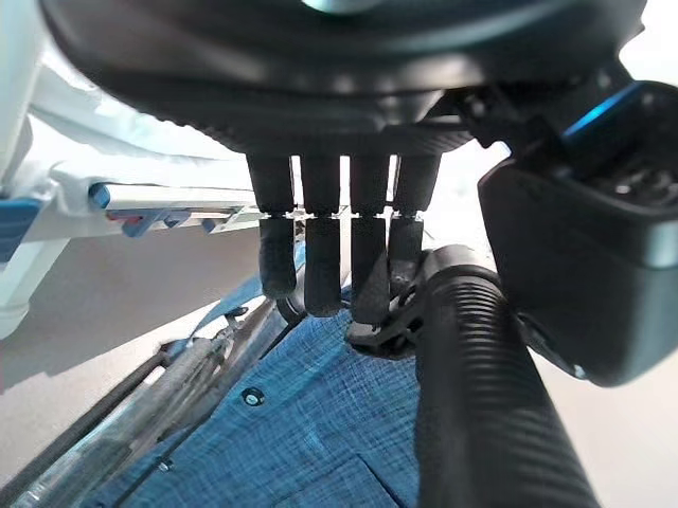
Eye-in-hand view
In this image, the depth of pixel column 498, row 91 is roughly 60 mm.
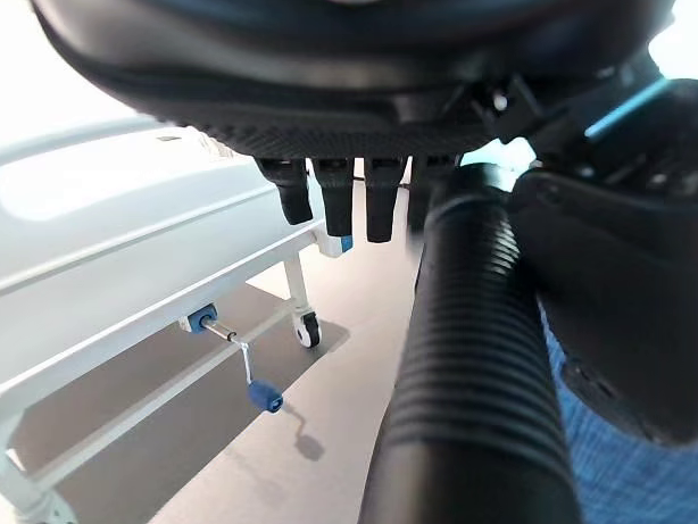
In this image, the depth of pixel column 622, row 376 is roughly 62 mm.
